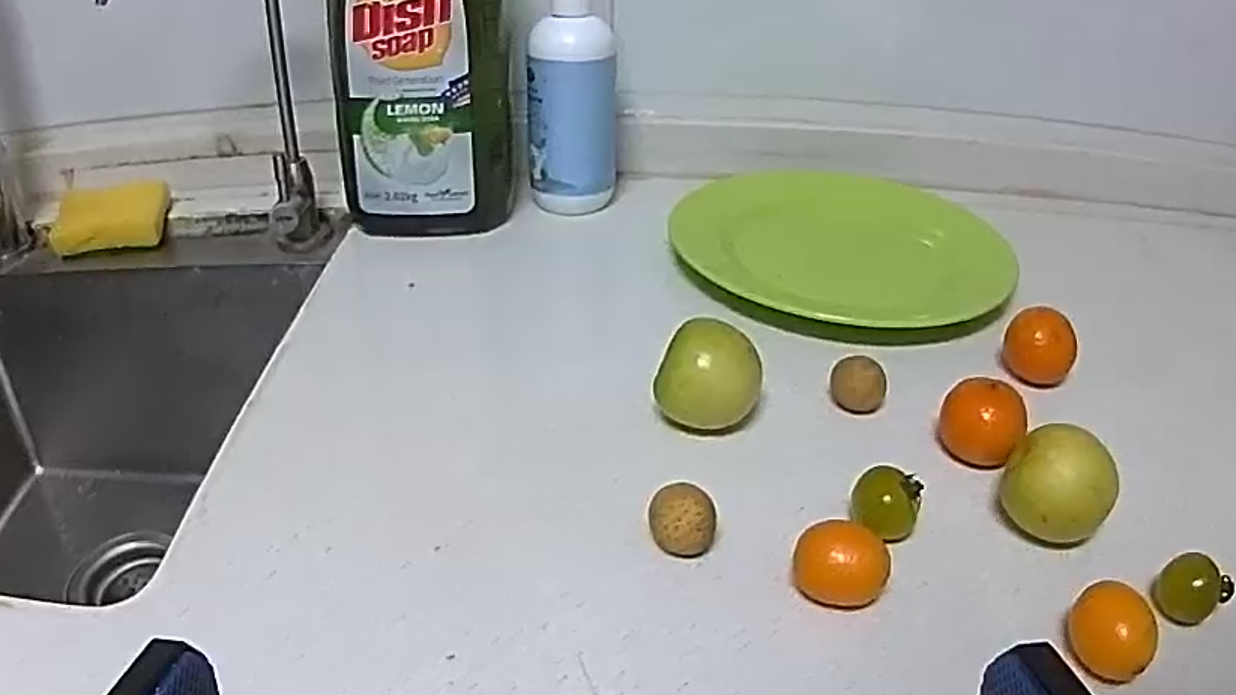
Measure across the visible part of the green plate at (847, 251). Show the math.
Physical size ≈ 22.1 cm
Edges: (669, 218), (1017, 281)
Apparent size = √((1017 - 669)² + (281 - 218)²) = 354 px
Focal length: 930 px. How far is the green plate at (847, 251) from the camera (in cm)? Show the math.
Distance = focal length × physical size / apparent size = 930 × 22.1 / 354 = 58.1 cm
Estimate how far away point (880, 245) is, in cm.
58.4
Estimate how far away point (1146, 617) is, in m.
0.282
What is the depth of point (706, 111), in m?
0.677
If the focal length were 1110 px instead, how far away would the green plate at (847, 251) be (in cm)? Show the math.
Distance = focal length × physical size / apparent size = 1110 × 22.1 / 354 = 69.3 cm
